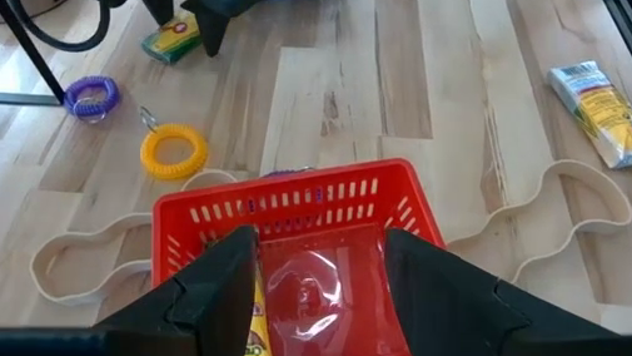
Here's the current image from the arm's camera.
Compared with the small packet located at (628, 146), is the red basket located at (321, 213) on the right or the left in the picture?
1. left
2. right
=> 1.
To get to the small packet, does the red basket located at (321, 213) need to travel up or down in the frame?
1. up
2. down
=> 1.
